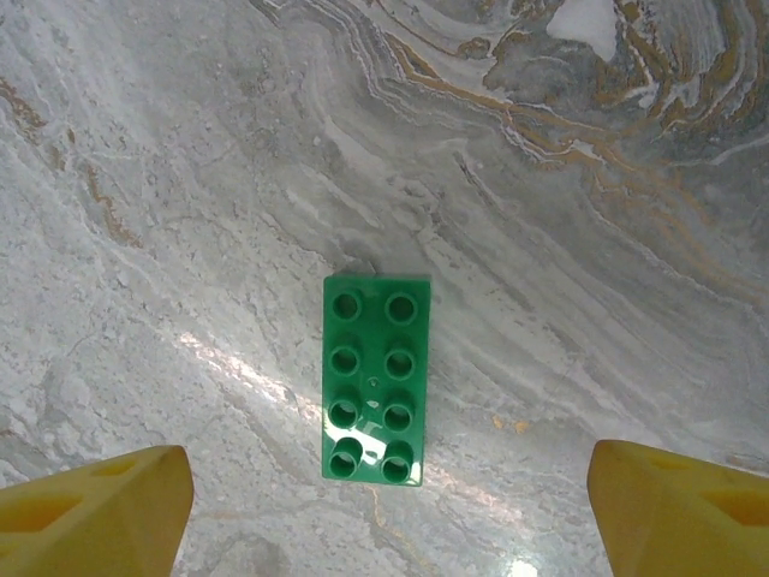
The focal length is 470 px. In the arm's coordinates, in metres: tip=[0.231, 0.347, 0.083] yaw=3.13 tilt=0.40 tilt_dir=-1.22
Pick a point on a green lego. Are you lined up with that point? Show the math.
Green lego: pixel (375, 315)
Going straight down, the gripper lands at: (413, 397)
Error right in the picture ≈ -0.010 m
Error up in the picture ≈ 0.025 m
Picture right, in the arm's axes = (cos(yaw), sin(yaw)) = (cos(3.13), sin(3.13)) = (-1.000, 0.012)
Picture up, in the arm's axes = (-sin(yaw), cos(yaw)) = (-0.012, -1.000)
Move = error right × picture right + error up × picture up = -0.010 × (-1.000, 0.012) + 0.025 × (-0.012, -1.000) = (0.010, -0.025) m
New position = tip + move = (0.231, 0.347) + (0.010, -0.025) = (0.241, 0.322) m
Distance to move = √(0.010² + (-0.025)²) = 0.027 m
Lined up (within 0.02 m)? 0.027 ≥ 0.02, so no
